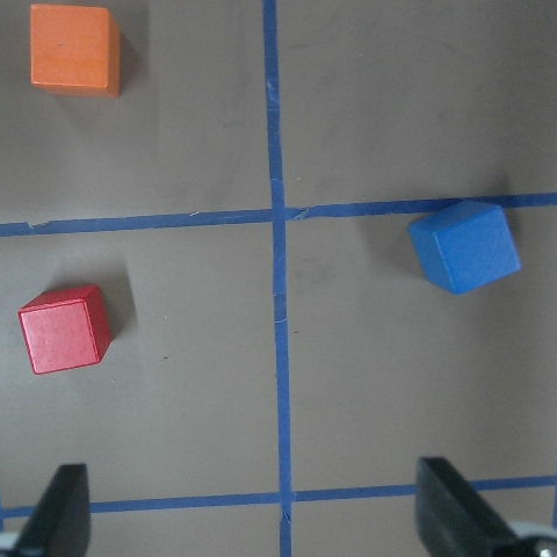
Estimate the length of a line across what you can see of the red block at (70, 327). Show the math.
Real size ≈ 6.2 cm
Edge pixels: (24, 337), (107, 320)
Size in the image = √((107 − 24)² + (337 − 320)²) = 85 px
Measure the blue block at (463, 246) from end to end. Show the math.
Real size ≈ 6.4 cm
Edge pixels: (421, 264), (508, 228)
Size in the image = √((508 − 421)² + (264 − 228)²) = 94 px
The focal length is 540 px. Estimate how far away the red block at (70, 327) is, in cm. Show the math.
Distance = focal length × real size / size in the image = 540 × 6.2 / 85 = 39.4 cm
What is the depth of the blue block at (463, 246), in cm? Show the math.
Distance = focal length × real size / size in the image = 540 × 6.4 / 94 = 36.8 cm
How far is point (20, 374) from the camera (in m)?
0.43
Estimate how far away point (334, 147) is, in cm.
40.2
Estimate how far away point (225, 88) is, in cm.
39.3
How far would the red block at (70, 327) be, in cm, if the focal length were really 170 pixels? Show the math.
Distance = focal length × real size / size in the image = 170 × 6.2 / 85 = 12.4 cm
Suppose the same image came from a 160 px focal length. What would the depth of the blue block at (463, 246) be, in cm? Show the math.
Distance = focal length × real size / size in the image = 160 × 6.4 / 94 = 10.9 cm
